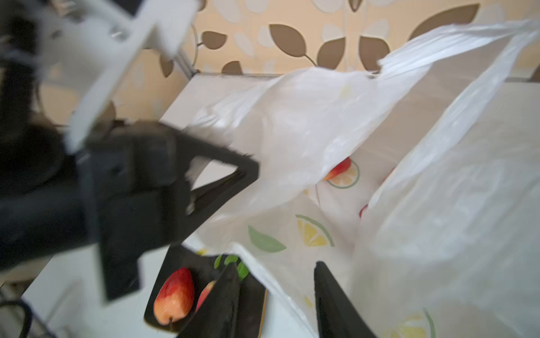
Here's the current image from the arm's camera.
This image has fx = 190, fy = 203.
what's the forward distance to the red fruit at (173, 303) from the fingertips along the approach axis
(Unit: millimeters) Roughly 101 millimeters.
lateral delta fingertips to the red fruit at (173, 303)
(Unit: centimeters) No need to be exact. That's 15 centimeters to the left.
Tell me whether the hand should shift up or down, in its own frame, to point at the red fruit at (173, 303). It's down.
